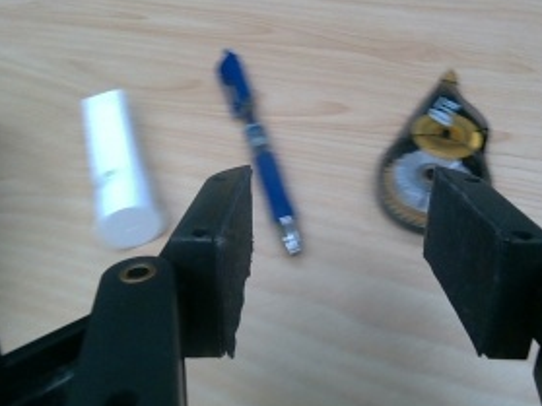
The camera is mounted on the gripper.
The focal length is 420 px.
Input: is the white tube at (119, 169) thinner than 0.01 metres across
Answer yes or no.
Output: no
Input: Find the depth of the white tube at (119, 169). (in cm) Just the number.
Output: 18.5
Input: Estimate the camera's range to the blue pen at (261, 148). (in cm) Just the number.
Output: 20.4
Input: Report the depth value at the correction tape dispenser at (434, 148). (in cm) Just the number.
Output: 18.9
